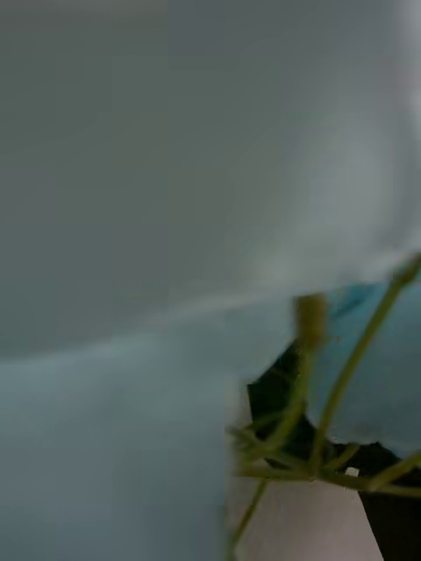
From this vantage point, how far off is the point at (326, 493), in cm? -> Maybe 12.6 centimeters.
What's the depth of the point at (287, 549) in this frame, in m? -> The depth is 0.124 meters.
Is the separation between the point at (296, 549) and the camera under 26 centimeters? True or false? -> true
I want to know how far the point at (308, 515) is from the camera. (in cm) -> Estimated at 12.5 centimeters.
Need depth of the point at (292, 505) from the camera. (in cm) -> Approximately 12.4 centimeters.
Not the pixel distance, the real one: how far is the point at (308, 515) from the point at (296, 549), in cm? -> Estimated: 1.3 centimeters.
